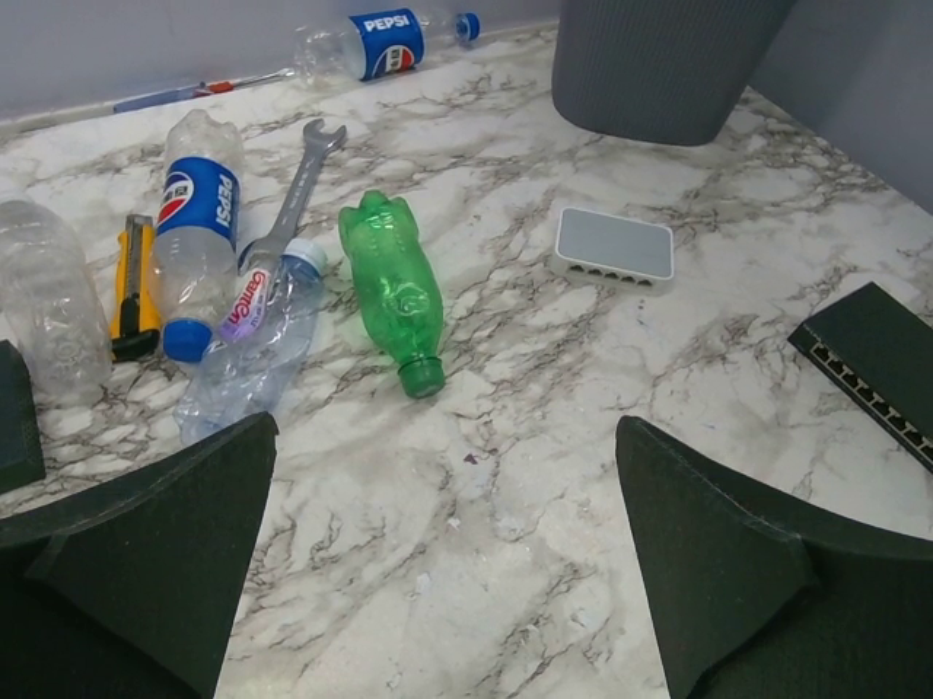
(1) How far are the pincers' tips from the wrench located at (302, 182)? Give it in m. Digits only.
Solution: 0.448
(2) Please say if the yellow utility knife located at (134, 328) is on the left or right of the tool.
Solution: left
(3) How much lateral travel brings the tool tip in line with the green bottle located at (394, 277)? Give it in m. Digits only. Count right as positive.
Solution: -0.048
(4) From the tips of the fingers, how far forward along the approach axis is the green bottle located at (394, 277)? Give it in m. Digits only.
Solution: 0.225
(5) How far does the hand have to reach forward to get level with the yellow utility knife located at (134, 328)? Give it in m. Digits only.
Solution: 0.195
